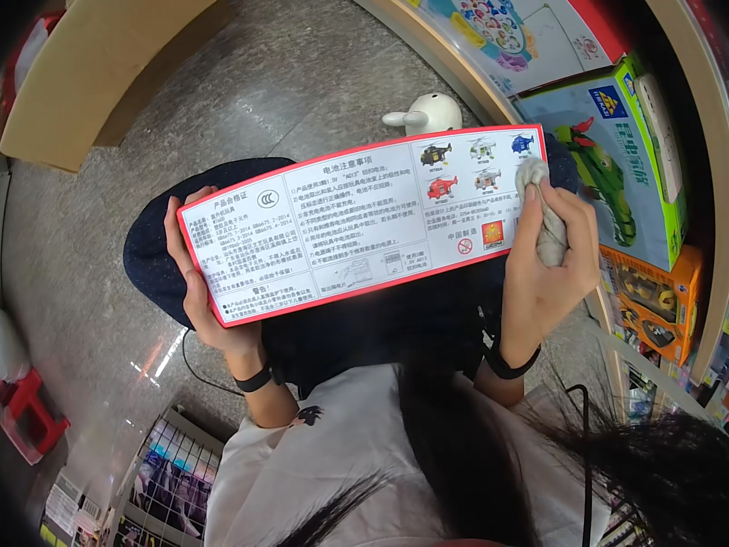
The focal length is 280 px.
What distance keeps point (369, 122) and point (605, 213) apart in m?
0.448

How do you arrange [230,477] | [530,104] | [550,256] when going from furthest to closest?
[530,104]
[230,477]
[550,256]

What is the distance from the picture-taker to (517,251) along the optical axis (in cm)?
17.9

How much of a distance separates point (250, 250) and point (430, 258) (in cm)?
12.5

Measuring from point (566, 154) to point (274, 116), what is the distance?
479 mm

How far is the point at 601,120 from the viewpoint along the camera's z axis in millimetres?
204

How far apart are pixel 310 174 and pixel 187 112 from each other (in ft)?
1.564

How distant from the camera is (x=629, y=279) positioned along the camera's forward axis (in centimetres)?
37.6

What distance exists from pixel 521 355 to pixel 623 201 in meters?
0.308

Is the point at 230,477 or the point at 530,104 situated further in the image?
the point at 530,104

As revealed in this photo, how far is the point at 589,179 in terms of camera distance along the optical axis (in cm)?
31.1

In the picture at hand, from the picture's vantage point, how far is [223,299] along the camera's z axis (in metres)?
0.191

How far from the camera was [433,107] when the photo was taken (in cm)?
36.7

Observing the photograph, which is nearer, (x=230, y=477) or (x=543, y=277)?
(x=543, y=277)

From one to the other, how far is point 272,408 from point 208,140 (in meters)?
0.478

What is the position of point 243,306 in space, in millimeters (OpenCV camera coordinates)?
(-90, 25, 194)

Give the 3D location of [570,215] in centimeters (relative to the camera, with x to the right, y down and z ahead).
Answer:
(13.8, -3.8, 14.7)

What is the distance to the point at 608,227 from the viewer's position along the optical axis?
34.4cm

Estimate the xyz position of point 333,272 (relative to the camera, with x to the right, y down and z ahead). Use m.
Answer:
(-0.021, -0.001, 0.191)

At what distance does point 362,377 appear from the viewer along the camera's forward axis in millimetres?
326

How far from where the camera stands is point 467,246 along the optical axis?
192 millimetres

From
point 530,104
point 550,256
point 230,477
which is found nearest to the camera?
point 550,256

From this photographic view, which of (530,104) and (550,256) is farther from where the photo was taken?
(530,104)
